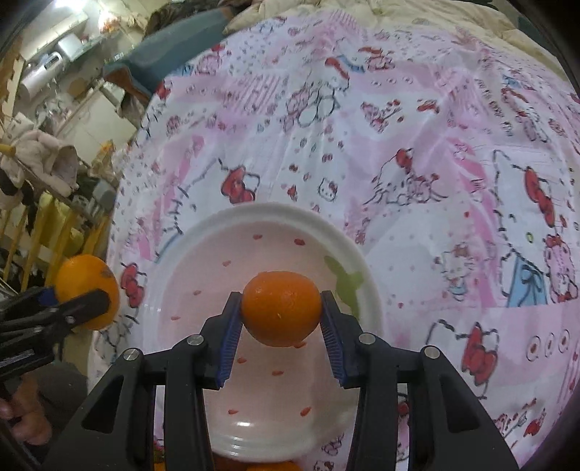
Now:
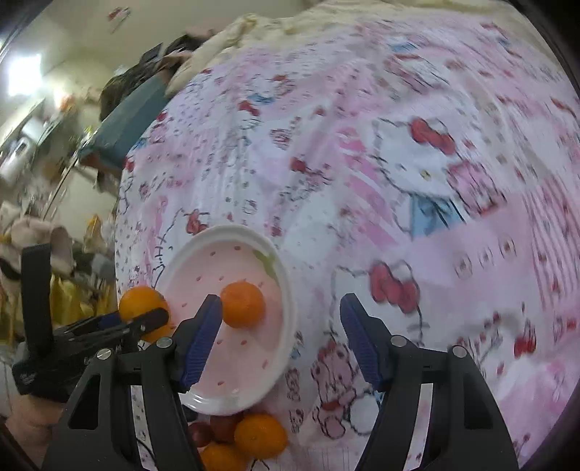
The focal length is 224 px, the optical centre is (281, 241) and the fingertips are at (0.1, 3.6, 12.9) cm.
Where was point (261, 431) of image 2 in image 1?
out of view
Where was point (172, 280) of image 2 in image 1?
[189, 255]
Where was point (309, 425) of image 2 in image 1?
out of view
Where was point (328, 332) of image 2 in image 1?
[403, 395]
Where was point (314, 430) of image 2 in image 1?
out of view
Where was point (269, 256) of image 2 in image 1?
[355, 275]
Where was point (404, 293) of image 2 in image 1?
[483, 363]
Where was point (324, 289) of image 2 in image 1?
[412, 339]
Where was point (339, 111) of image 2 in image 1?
[449, 116]
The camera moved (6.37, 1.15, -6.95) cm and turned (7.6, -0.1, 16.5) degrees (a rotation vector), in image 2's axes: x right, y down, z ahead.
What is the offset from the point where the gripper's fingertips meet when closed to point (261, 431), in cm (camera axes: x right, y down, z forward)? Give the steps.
Match in image 1: out of view, so can't triangulate
Depth by eye ≈ 12.8 cm
Right of the camera ≈ -1.6 cm
Down from the camera ≈ 14.9 cm
Offset = (right, down, depth) − fingertips = (-1.6, 14.9, 12.8) − (0.1, 3.6, 12.9) = (-1.7, 11.3, -0.1) cm
Would the fingertips close on that exact spot? no
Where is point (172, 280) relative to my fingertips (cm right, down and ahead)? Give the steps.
Match in image 1: (189, 255)
Lens distortion: too large to triangulate
Depth by eye ≈ 25.8 cm
Right of the camera ≈ -13.8 cm
Down from the camera ≈ 4.9 cm
Offset = (right, down, depth) − fingertips = (-13.8, 4.9, 25.8) − (0.1, 3.6, 12.9) = (-13.9, 1.3, 12.9) cm
Would the fingertips close on that exact spot? no
